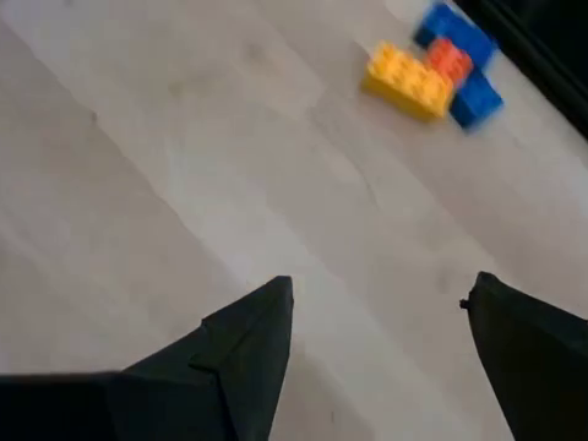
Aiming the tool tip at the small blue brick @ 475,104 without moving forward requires 8.7 cm right and 3.4 cm up.
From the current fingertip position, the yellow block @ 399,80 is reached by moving 2.8 cm right, 5.1 cm up and 20.4 cm forward.
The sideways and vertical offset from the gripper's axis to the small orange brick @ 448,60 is 6.8 cm right and 6.5 cm up.
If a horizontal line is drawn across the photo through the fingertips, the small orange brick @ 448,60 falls above it.
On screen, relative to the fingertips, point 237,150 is higher.
